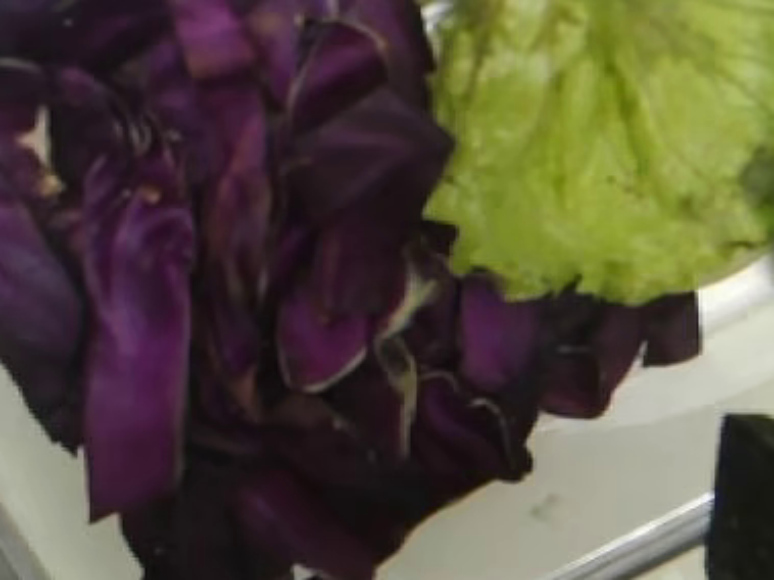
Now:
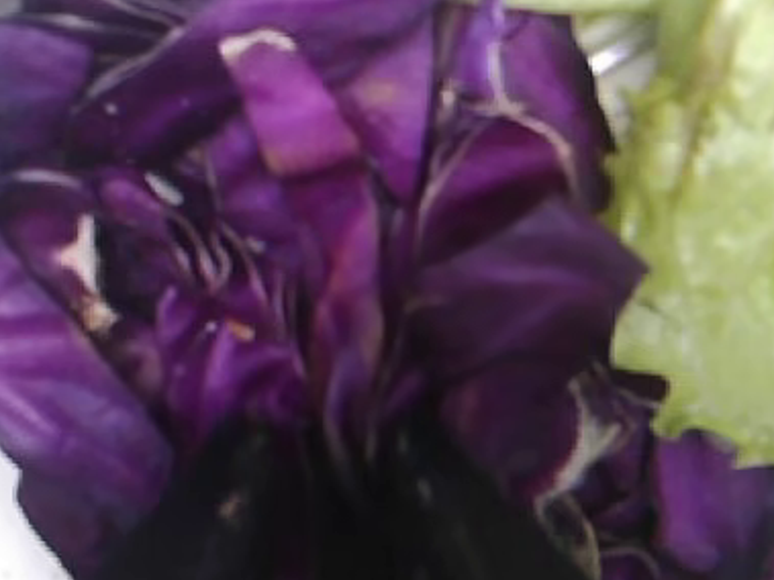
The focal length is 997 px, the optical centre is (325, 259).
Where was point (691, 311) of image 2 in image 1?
[479, 185]
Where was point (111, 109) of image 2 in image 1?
[68, 23]
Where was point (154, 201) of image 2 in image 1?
[98, 86]
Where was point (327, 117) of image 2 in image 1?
[233, 34]
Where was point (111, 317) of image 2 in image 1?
[59, 186]
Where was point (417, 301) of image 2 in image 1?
[289, 163]
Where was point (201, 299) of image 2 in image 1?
[124, 166]
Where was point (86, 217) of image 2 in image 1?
[43, 109]
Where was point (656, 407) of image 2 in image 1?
[450, 248]
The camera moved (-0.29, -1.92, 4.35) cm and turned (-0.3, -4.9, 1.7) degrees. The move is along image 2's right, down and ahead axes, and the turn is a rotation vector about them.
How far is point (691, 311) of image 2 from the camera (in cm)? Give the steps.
Match in image 1: (479, 185)
Lens distortion: small
With the camera's turn undone = (479, 185) rotated by (0.3, 4.9, -1.7) degrees = (565, 173)
Parallax in y = 173 − 311 = -138 px
Pixels from centre = 173 − 259 = -86 px
Depth = (focal length × move down − pixels from centre × move ahead) / parallax = (997 × (-1.92) − (-86) × 4.35) / (-138) = (-1914.24 − (-374.1)) / (-138) = -1540.14 / (-138) = 11.2 cm
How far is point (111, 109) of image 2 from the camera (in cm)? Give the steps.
Match in image 1: (68, 23)
Lens distortion: small
With the camera's turn undone = (68, 23) rotated by (0.3, 4.9, -1.7) degrees = (150, 28)
Parallax in y = 28 − 109 = -81 px
Pixels from centre = 28 − 259 = -231 px
Depth = (focal length × move down − pixels from centre × move ahead) / parallax = (997 × (-1.92) − (-231) × 4.35) / (-81) = (-1914.24 − (-1004.85)) / (-81) = -909.39 / (-81) = 11.2 cm
